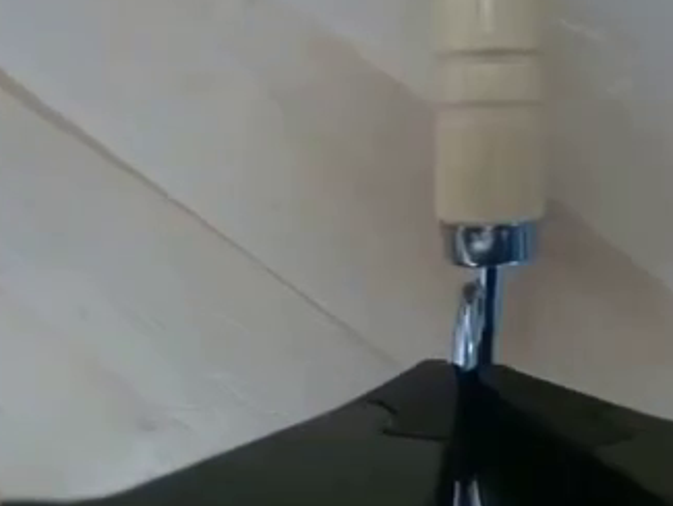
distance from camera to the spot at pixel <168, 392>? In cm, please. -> It's 14.7 centimeters away.
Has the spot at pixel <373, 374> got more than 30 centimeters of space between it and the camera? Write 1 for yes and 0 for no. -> 0
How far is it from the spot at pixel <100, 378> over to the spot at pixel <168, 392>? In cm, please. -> Just about 1.6 centimeters.
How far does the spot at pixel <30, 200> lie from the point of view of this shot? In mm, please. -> Close to 143 millimeters.
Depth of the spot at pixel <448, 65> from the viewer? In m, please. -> Close to 0.102 meters.
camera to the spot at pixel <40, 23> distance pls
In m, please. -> About 0.131 meters from the camera.
